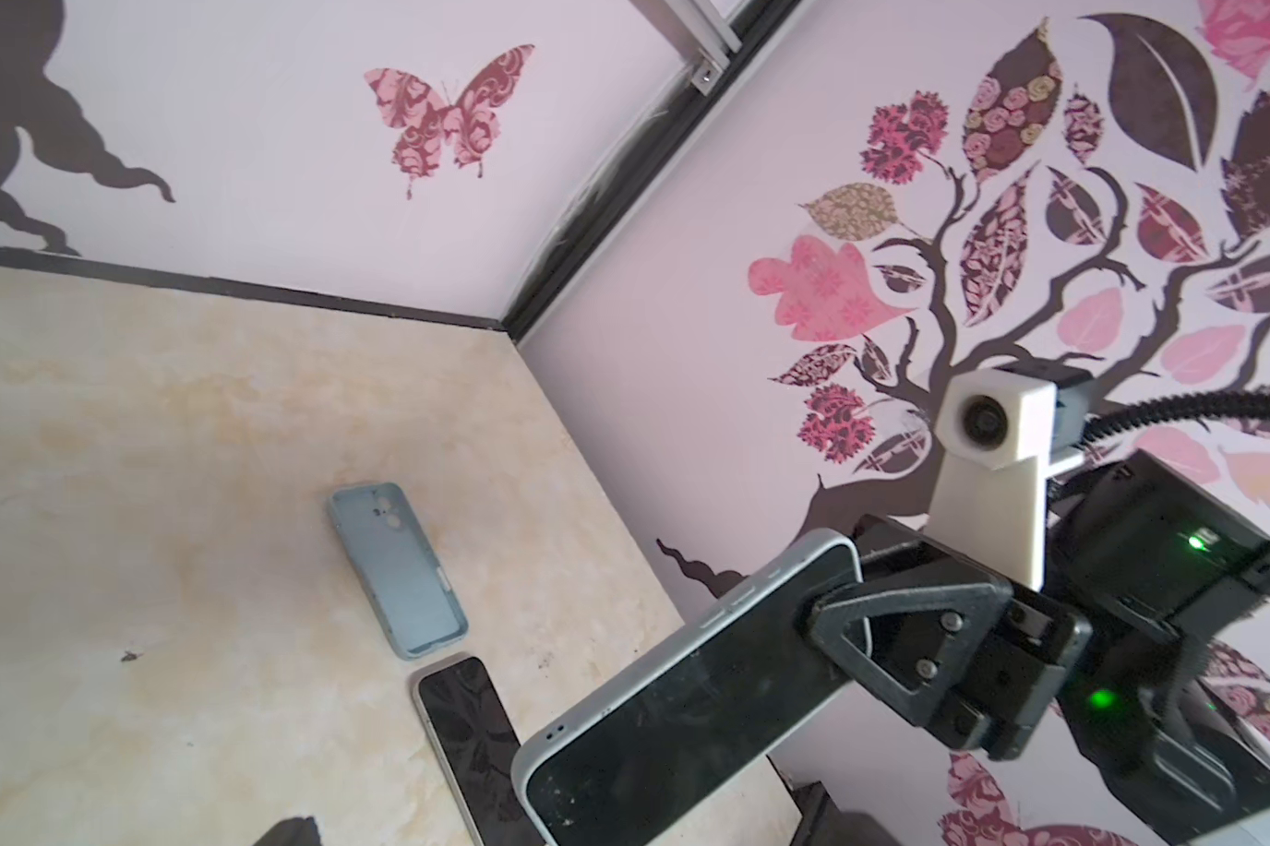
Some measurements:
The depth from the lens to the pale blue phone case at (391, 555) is 53cm.
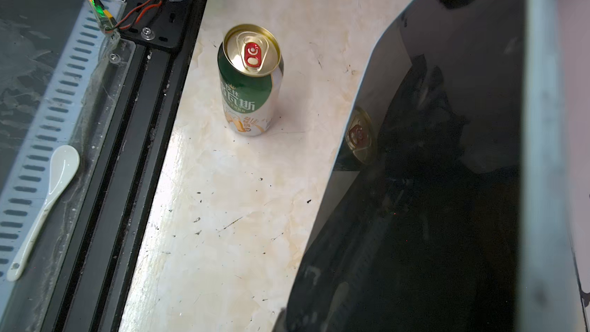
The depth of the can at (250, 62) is 22cm.
